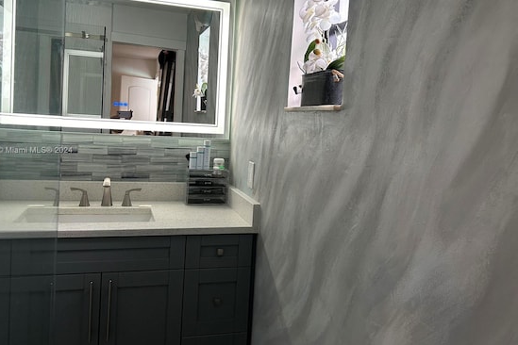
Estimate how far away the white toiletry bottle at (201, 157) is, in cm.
248.2
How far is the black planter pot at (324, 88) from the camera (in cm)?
145.4
